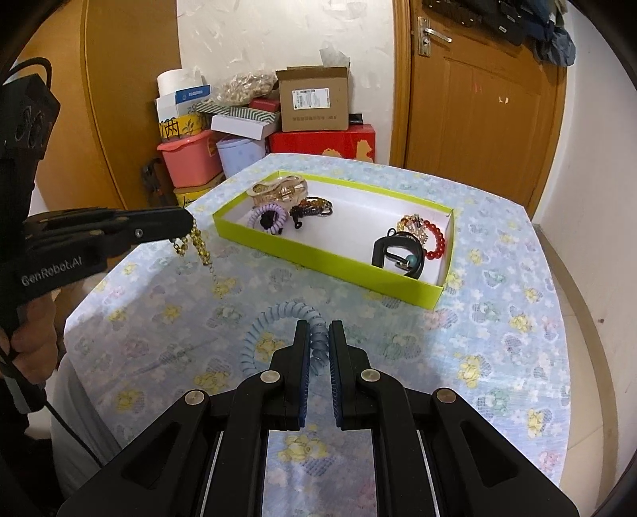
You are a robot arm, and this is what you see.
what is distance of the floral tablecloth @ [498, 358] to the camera About 6.4 in
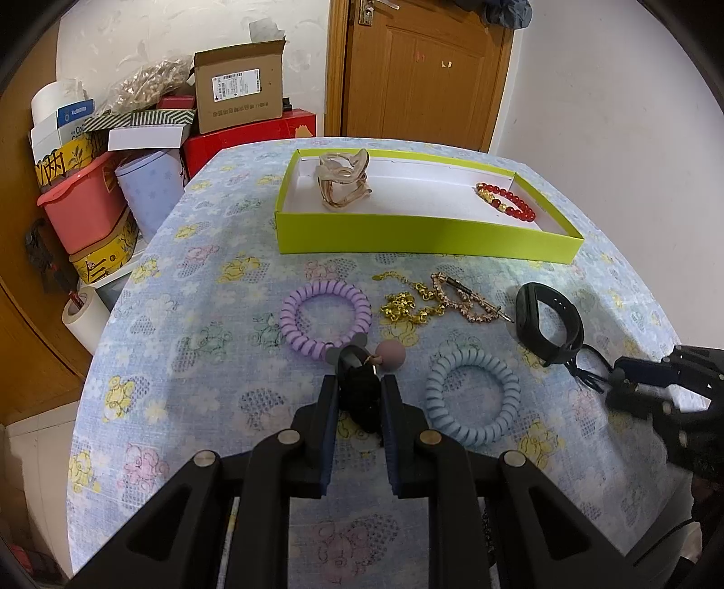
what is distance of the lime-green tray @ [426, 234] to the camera About 7.3 in
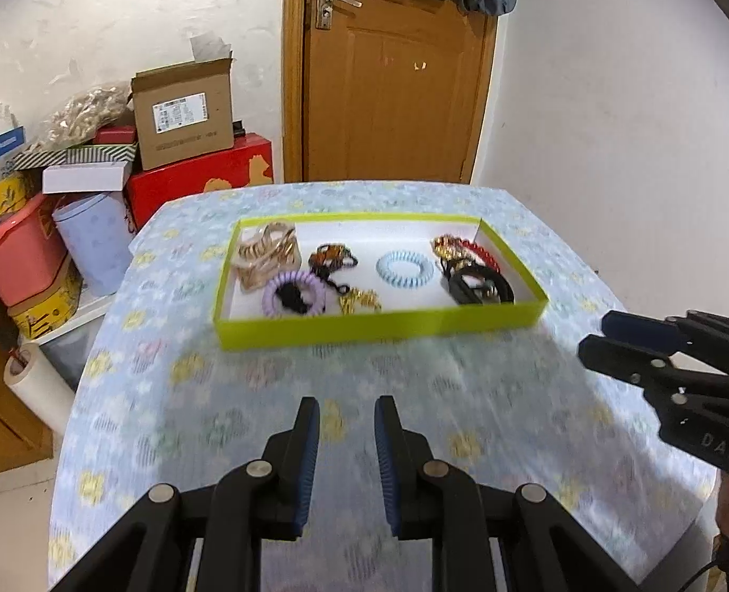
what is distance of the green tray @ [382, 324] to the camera About 9.2 in
